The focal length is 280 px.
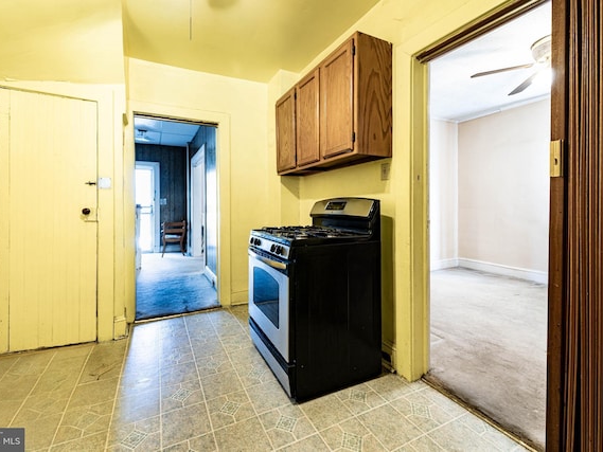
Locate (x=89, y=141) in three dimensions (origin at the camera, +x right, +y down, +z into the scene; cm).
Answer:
(-172, -69, 219)

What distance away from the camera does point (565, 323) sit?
102 cm

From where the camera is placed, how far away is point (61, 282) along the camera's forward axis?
6.96ft

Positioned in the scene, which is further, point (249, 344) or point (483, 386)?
point (249, 344)

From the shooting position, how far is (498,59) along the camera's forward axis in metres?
2.99

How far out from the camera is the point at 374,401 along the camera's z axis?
1577mm

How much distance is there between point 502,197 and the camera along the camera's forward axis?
15.1ft

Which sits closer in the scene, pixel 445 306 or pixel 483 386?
pixel 483 386

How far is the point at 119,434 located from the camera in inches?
50.7

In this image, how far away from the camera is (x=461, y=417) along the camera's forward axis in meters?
1.47

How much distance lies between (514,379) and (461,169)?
13.8ft

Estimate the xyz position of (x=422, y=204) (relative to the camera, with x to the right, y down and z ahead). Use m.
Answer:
(0.77, -0.14, 1.82)

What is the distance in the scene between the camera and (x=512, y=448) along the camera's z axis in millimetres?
1286

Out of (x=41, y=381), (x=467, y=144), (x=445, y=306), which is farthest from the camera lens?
(x=467, y=144)

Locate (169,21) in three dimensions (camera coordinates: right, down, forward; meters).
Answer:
(-1.05, -1.61, 2.16)

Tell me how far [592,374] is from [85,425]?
6.92 feet

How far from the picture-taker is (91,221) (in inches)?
86.8

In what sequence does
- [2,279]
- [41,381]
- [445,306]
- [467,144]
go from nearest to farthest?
[41,381], [2,279], [445,306], [467,144]

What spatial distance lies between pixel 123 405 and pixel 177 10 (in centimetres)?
264

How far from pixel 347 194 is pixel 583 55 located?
160 cm

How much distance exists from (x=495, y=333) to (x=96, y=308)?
339 cm

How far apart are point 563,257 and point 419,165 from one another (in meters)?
0.94
